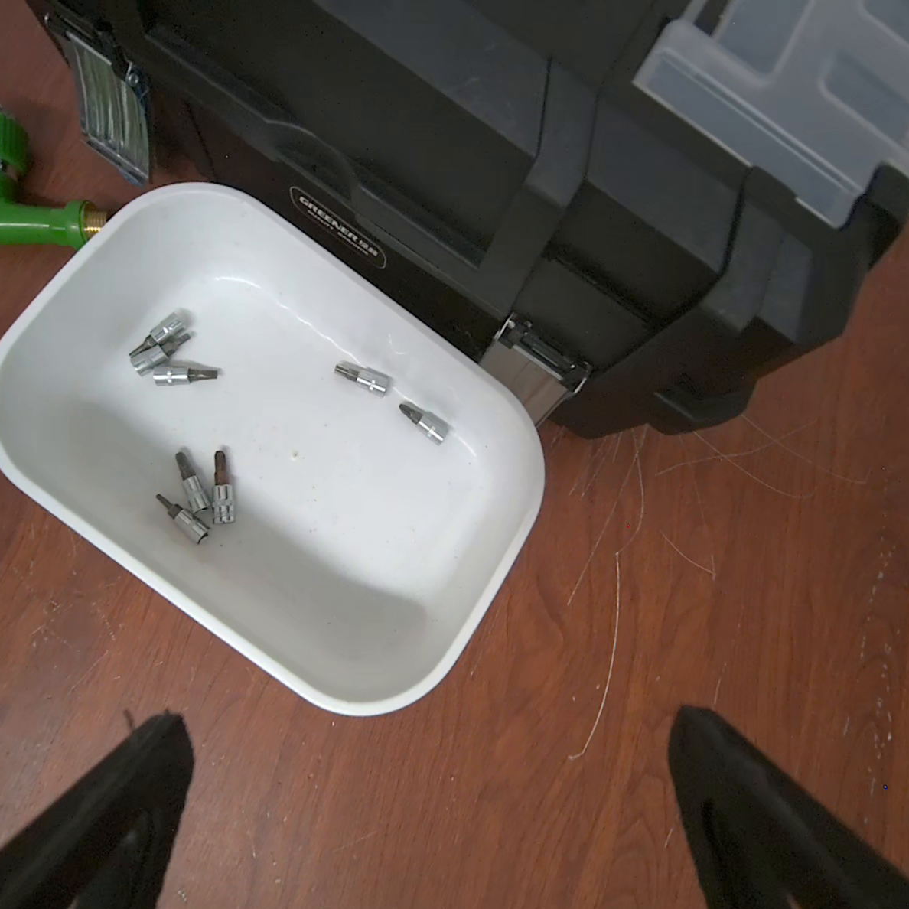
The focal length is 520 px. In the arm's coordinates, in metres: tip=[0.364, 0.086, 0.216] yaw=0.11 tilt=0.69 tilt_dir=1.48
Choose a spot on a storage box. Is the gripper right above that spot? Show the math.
Storage box: pixel (360, 572)
Going straight down, the gripper lands at: (377, 626)
Offset right in the picture ≈ -0.010 m
Offset up in the picture ≈ 0.027 m
Picture right, in the arm's axes = (cos(yaw), sin(yaw)) = (cos(0.11), sin(0.11)) = (0.994, 0.110)
Picture up, in the arm's axes = (-sin(yaw), cos(yaw)) = (-0.110, 0.994)
Move = offset right * picture right + offset up * picture up = -0.010 * (0.994, 0.110) + 0.027 * (-0.110, 0.994) = (-0.013, 0.026) m
Target = tip + move = (0.364, 0.086) + (-0.013, 0.026) = (0.351, 0.112) m
Distance to move = sqrt((-0.013)^2 + 0.026^2) = 0.029 m
Lined up (within 0.02 m)? 0.029 >= 0.02, so no
